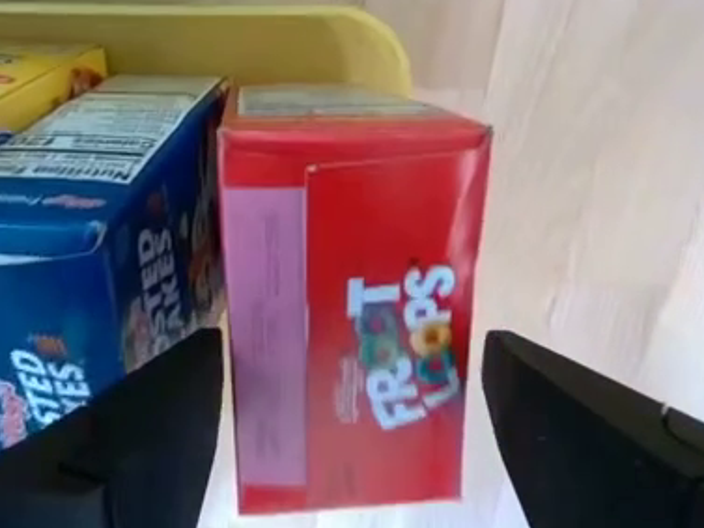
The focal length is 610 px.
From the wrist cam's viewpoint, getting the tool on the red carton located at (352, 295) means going up.
